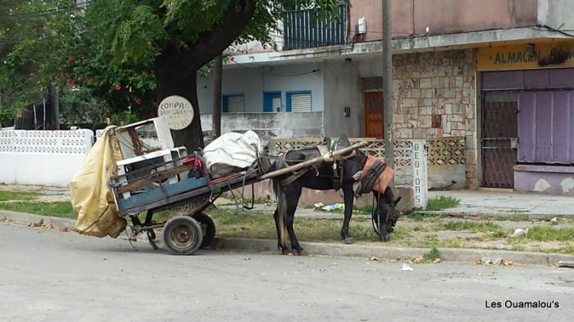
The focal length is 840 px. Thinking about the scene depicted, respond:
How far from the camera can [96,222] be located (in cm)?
1261

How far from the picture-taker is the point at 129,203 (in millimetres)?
12430

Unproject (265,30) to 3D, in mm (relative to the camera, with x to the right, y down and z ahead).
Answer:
(-450, -2703, 17469)

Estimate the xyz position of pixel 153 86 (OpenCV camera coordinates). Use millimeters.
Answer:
(-3859, -2161, 24406)

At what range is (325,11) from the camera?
625 inches

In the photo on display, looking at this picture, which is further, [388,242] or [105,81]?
[105,81]

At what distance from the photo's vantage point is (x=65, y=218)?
656 inches

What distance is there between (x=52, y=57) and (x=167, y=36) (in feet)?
39.7

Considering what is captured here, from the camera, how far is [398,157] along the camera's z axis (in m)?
17.4

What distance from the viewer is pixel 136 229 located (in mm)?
12852

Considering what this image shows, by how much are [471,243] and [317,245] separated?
228 centimetres

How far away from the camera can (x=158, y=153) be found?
12562mm

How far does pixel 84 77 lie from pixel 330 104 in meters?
7.33

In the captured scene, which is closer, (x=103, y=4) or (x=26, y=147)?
(x=103, y=4)

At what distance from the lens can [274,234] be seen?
13906mm

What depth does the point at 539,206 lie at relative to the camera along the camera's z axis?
16328 mm

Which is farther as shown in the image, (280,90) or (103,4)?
(280,90)

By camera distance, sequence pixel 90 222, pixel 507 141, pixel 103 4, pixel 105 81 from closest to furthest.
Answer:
1. pixel 90 222
2. pixel 103 4
3. pixel 507 141
4. pixel 105 81

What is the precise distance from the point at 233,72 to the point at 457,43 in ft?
30.3

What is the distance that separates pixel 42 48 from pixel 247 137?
15356mm

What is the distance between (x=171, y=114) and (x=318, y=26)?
24.8 ft

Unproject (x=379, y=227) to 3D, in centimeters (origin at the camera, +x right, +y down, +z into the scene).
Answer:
(140, 101, 1279)

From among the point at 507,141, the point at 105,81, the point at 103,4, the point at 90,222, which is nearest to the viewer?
the point at 90,222
